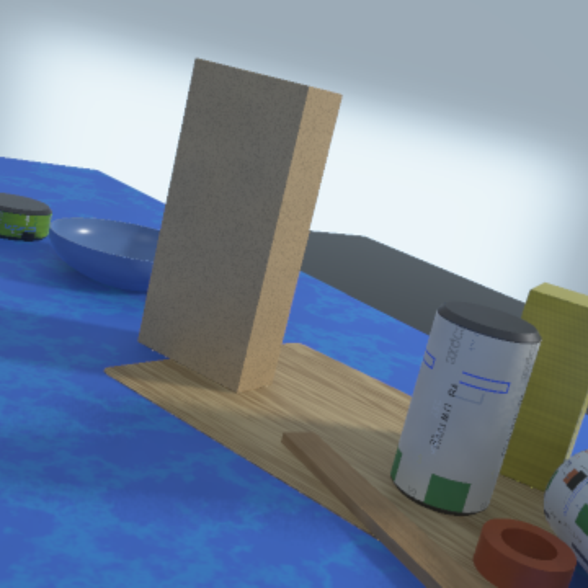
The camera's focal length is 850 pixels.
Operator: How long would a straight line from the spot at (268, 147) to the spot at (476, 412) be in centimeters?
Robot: 24.0
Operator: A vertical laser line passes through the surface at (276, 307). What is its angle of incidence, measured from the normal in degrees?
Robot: 90
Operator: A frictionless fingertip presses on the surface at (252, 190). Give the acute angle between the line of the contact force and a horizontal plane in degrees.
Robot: 0
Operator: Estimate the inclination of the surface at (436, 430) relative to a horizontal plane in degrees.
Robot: 90
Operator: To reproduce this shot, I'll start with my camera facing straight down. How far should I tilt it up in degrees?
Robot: 77
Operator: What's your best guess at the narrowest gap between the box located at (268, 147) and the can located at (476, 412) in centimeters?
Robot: 13.7
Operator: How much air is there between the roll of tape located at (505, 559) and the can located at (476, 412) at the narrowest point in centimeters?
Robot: 3.0
